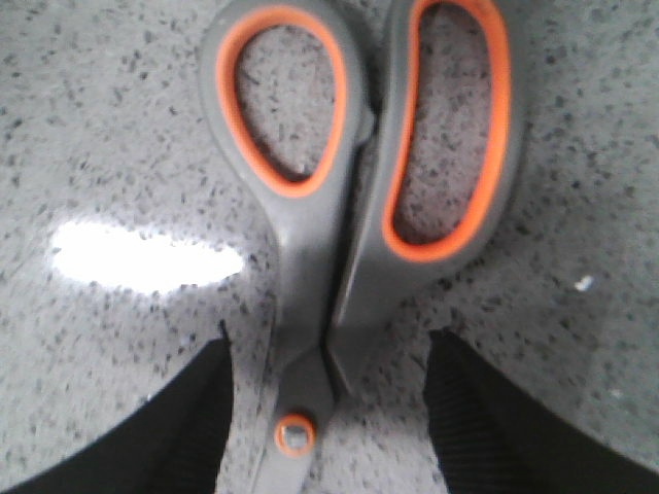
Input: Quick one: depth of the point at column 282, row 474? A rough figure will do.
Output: Looks like 0.14 metres.
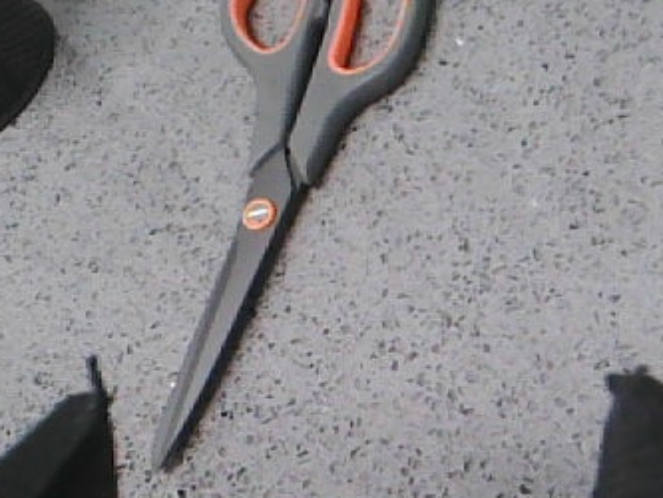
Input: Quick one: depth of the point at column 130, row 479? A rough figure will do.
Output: Looks like 0.29 metres.
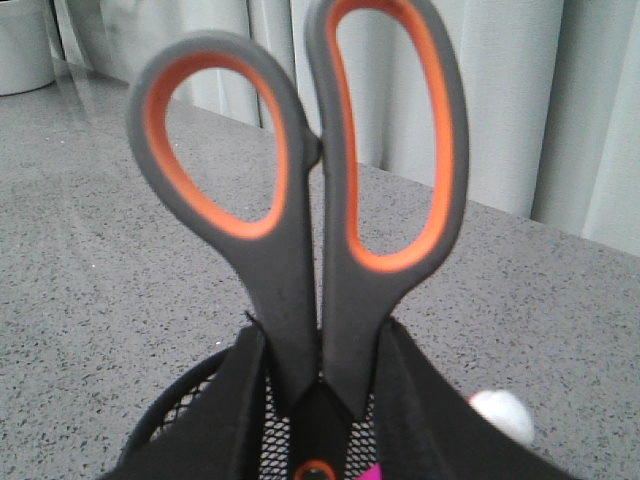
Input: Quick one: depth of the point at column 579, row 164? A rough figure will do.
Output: Looks like 0.38 metres.
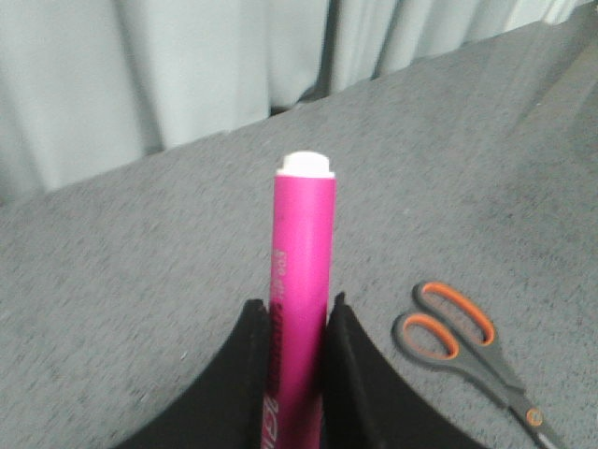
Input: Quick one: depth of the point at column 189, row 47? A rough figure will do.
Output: Looks like 0.41 metres.
